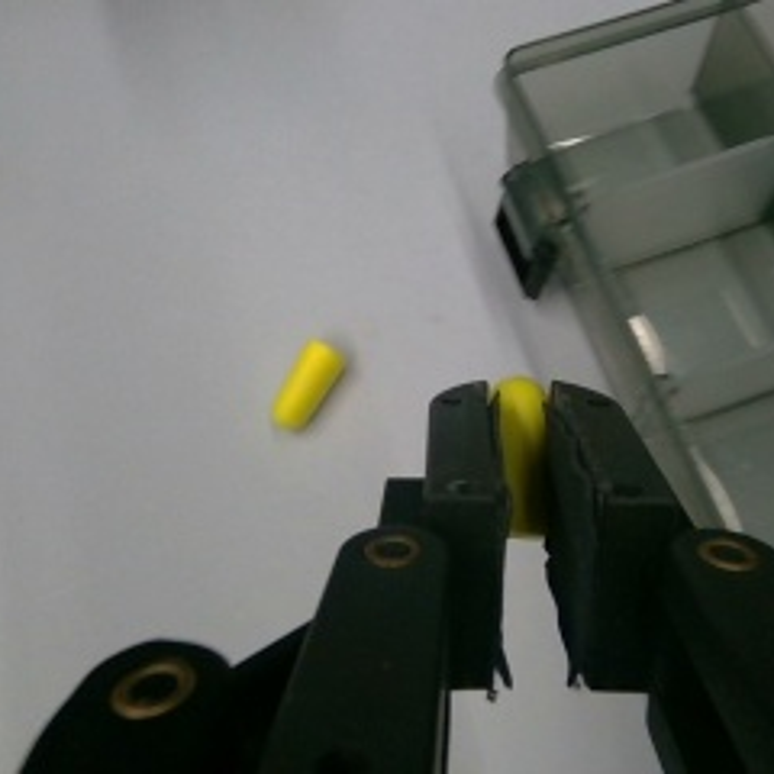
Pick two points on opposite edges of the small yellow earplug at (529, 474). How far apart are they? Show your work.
Real size ≈ 2.2 cm
Endpoints: (516, 375), (538, 538)
Size in the image = √((538 - 516)² + (538 - 375)²) = 164 px
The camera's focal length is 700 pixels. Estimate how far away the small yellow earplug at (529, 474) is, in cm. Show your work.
Distance from the camera = focal length × real size / size in the image = 700 × 2.2 / 164 = 9.4 cm
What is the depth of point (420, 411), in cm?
19.4
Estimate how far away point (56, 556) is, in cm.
18.8
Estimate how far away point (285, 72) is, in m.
0.24
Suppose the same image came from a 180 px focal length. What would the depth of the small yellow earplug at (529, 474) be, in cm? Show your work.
Distance from the camera = focal length × real size / size in the image = 180 × 2.2 / 164 = 2.4 cm
